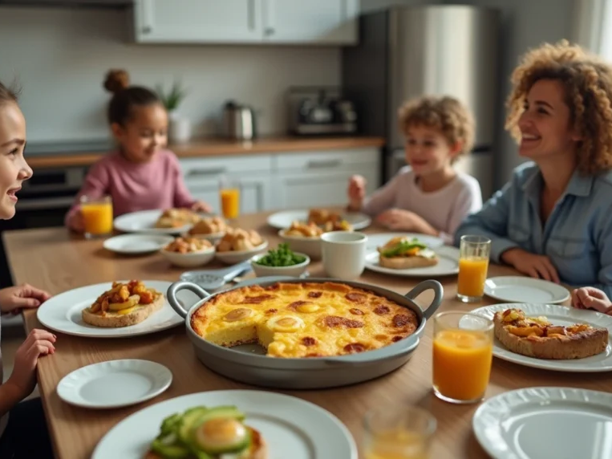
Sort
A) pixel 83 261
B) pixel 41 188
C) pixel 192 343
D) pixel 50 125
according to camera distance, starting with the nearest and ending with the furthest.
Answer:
1. pixel 192 343
2. pixel 83 261
3. pixel 41 188
4. pixel 50 125

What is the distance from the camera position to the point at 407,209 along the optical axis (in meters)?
2.70

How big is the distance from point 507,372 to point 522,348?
0.20 ft

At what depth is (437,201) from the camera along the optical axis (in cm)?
263

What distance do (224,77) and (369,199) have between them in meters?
2.19

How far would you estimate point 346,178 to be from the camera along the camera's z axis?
4.27 meters

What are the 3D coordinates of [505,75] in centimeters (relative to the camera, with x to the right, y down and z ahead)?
(139, -108, 440)

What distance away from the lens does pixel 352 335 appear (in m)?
1.13

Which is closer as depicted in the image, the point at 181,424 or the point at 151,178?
the point at 181,424

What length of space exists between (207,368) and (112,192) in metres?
1.93

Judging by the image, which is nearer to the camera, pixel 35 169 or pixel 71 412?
pixel 71 412

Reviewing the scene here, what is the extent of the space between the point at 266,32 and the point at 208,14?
406 mm

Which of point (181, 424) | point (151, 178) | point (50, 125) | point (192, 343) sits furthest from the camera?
point (50, 125)

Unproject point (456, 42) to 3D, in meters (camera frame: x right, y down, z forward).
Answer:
(0.98, -1.21, 4.09)

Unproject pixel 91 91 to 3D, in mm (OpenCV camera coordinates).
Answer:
(-1443, -929, 4133)

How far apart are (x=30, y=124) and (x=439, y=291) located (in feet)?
11.8

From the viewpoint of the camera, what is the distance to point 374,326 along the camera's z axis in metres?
1.17

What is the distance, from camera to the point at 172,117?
4.23m

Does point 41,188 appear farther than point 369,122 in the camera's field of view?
No

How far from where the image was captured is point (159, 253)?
1.95 m

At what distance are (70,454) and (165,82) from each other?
3784 mm

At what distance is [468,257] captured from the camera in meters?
1.48

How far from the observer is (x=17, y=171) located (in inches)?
47.7
